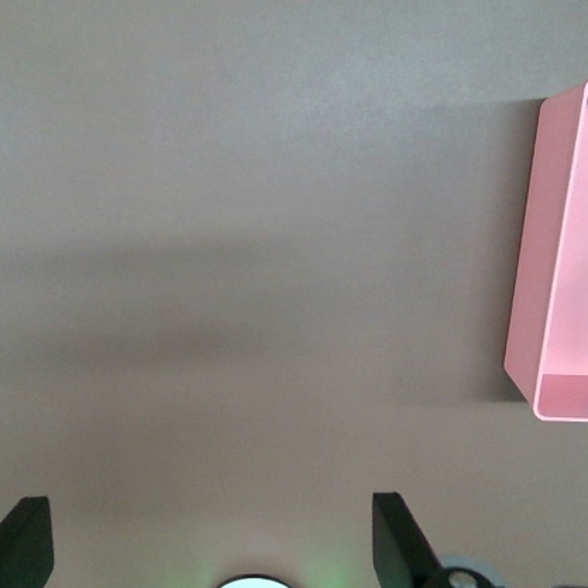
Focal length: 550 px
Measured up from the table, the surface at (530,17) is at 0.0cm.
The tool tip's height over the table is 46.2cm.
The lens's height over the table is 60.3cm.
